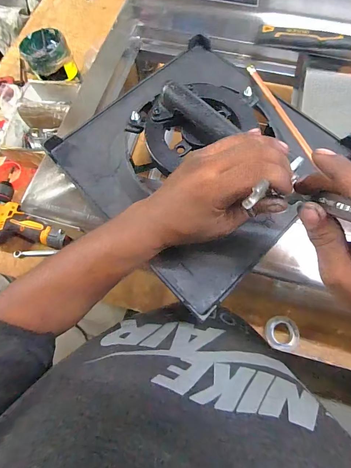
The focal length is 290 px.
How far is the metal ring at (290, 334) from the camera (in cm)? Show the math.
Endpoints: (284, 316), (284, 352)
Actual size ~ 7.2 cm
Size in the image = 352 - 316 = 36 px
Depth = focal length * actual size / size in the image = 290 * 7.2 / 36 = 58.0 cm
